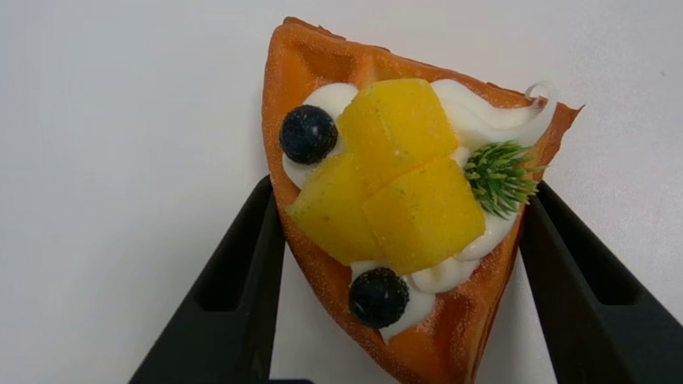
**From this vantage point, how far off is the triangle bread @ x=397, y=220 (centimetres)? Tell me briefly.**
The estimated depth of the triangle bread @ x=397, y=220 from the camera is 8.1 cm.

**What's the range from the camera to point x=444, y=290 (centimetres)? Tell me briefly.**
From the viewpoint of this photo, point x=444, y=290 is 9.3 cm away.

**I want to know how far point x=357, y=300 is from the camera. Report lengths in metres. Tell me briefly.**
In this image, the depth of point x=357, y=300 is roughly 0.090 m.

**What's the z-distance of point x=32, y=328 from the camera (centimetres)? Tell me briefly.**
The z-distance from the camera to point x=32, y=328 is 15.9 cm.

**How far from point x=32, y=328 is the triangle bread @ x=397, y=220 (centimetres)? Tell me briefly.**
The straight-line distance between the triangle bread @ x=397, y=220 and point x=32, y=328 is 15.5 cm.

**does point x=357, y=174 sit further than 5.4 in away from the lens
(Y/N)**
N

